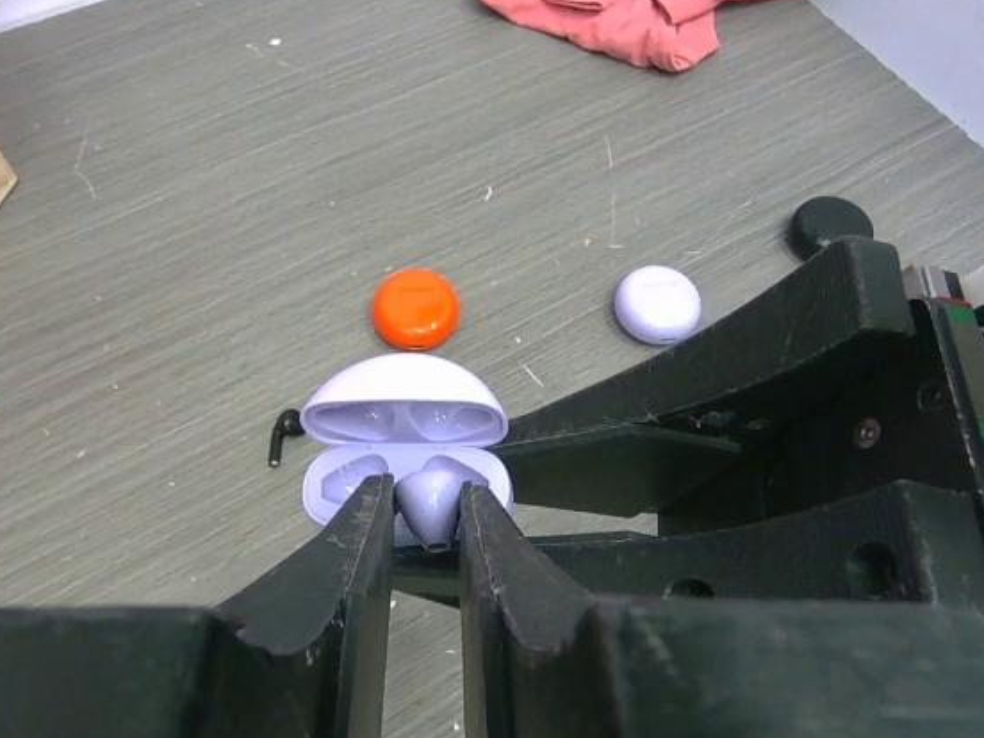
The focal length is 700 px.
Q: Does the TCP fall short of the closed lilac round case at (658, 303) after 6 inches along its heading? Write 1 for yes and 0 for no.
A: 1
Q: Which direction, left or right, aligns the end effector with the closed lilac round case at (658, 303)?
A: I'd say right.
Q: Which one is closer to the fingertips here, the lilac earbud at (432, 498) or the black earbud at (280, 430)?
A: It's the lilac earbud.
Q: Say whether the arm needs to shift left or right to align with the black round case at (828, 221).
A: Right, as far as I can tell.
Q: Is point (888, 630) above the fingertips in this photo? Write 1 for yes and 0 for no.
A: 0.
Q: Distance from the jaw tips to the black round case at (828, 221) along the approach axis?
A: 11.2 inches.
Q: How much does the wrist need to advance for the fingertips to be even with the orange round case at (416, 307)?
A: About 8.5 inches, forward only.
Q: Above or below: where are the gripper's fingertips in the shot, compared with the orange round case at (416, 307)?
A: In the shot, the gripper's fingertips are below the orange round case at (416, 307).
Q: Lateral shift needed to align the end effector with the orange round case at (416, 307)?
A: 0.3 inches left to line up with the orange round case at (416, 307).
